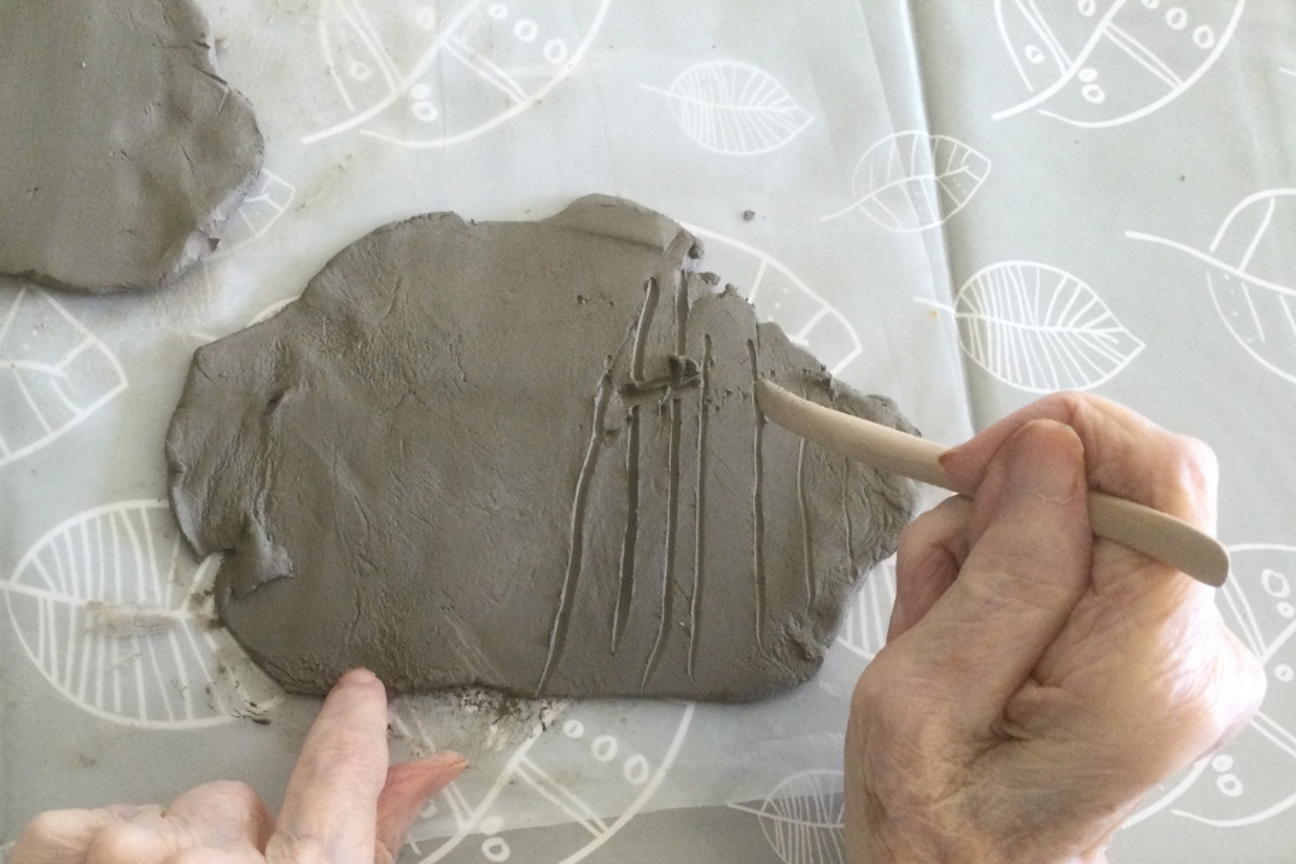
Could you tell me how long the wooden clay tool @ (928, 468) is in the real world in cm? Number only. 13.5
